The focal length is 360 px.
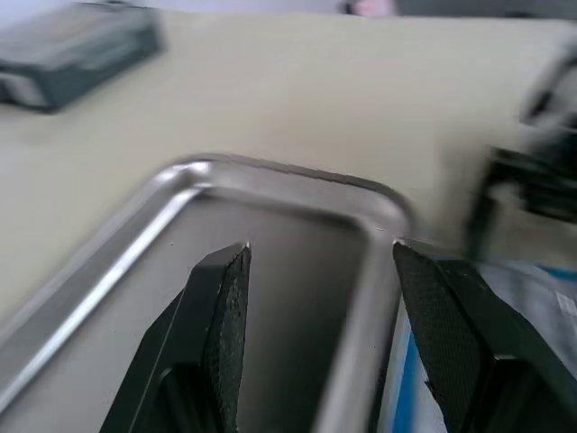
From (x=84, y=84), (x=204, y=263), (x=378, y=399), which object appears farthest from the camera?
(x=84, y=84)

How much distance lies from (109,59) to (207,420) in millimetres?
515

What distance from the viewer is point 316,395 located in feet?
0.60

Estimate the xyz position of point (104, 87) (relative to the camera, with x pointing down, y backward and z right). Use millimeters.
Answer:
(-175, -478, -251)

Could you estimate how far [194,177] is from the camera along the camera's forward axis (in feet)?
0.98

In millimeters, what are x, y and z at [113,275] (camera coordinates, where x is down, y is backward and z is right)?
(41, -245, -122)

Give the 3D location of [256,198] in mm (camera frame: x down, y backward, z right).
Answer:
(-14, -290, -26)

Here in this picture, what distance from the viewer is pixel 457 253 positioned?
0.23m

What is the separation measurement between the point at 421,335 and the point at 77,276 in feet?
0.73

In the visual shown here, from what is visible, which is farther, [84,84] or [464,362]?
[84,84]

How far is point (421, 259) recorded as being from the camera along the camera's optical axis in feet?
0.27

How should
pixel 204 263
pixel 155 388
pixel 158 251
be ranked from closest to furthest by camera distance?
pixel 155 388 → pixel 204 263 → pixel 158 251

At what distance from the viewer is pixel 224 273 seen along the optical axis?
7.3 centimetres

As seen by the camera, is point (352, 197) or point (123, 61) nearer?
point (352, 197)

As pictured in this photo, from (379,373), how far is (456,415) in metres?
0.12

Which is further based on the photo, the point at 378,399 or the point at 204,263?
the point at 378,399

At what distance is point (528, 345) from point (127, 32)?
1.824 ft

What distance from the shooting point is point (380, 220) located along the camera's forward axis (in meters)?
0.25

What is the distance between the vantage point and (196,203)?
0.29 m

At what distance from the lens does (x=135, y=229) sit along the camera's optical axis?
267 mm

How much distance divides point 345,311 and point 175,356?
16.7cm

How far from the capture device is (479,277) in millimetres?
71

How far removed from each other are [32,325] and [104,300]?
4.0 cm
